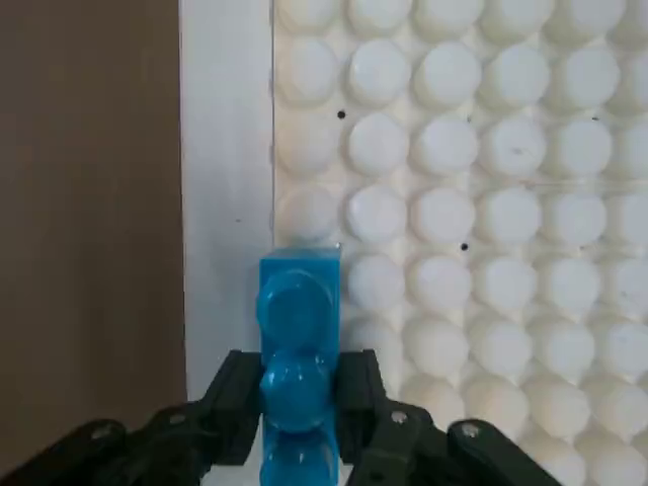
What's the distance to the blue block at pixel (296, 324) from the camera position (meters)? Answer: 0.13
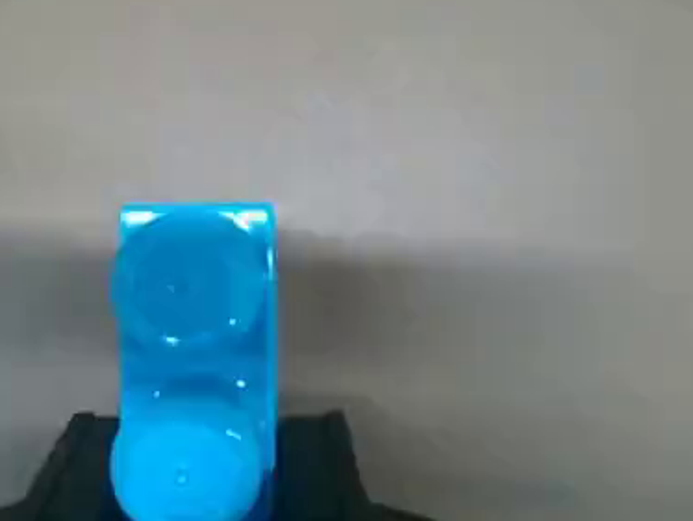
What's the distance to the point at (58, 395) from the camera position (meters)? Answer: 0.21
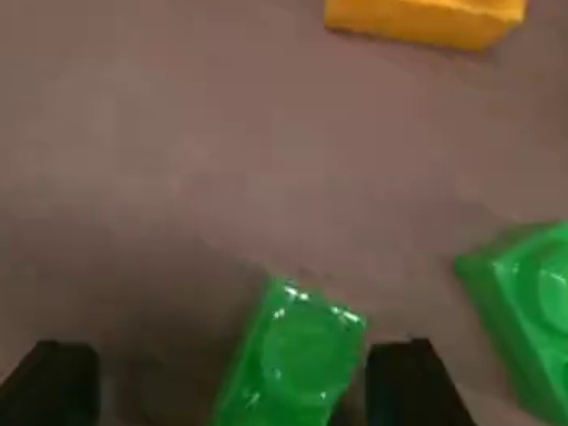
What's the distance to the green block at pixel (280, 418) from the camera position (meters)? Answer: 0.18
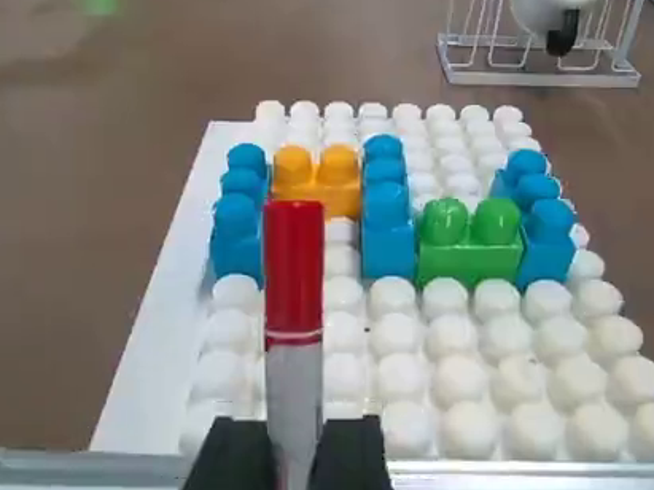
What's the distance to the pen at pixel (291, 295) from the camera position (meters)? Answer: 0.13
